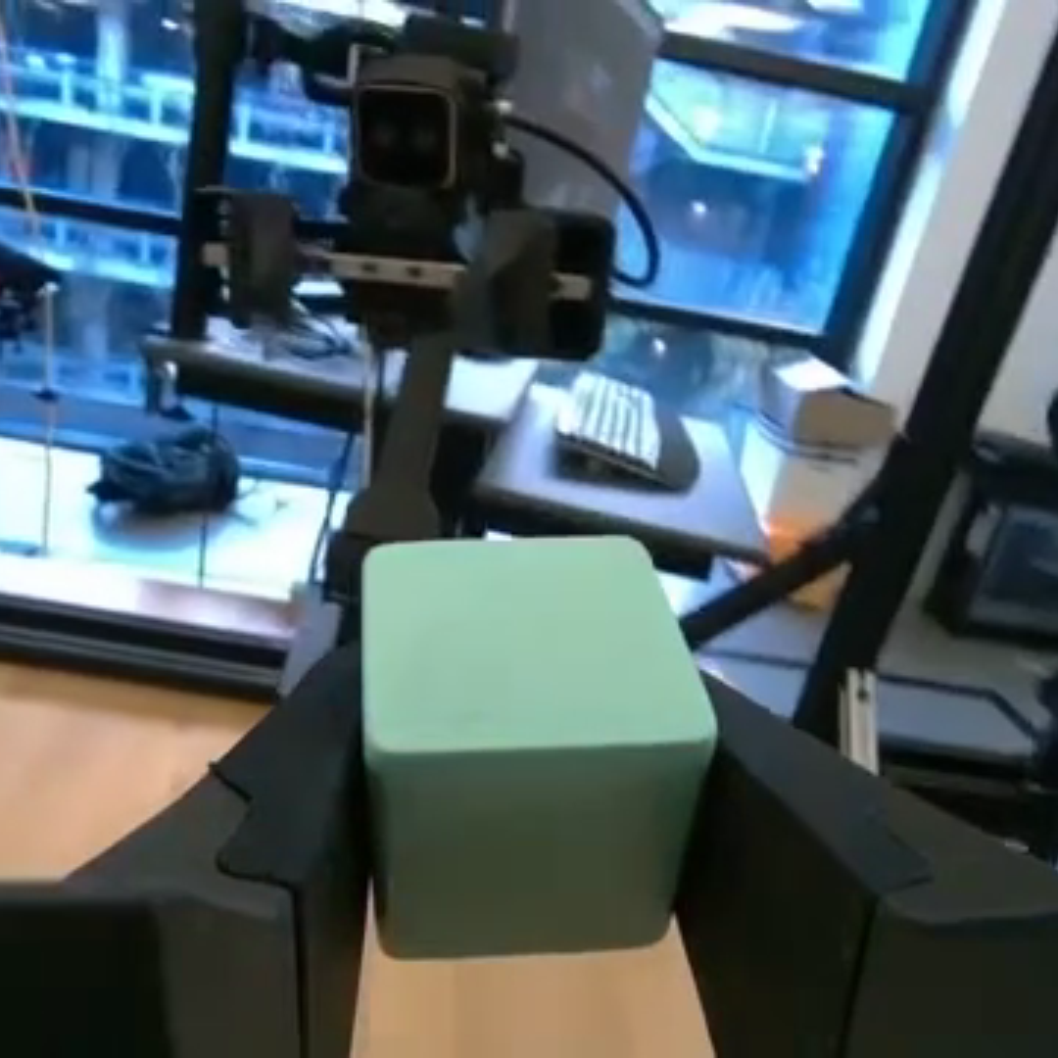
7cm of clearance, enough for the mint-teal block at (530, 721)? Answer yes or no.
yes
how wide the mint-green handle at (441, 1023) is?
not in frame
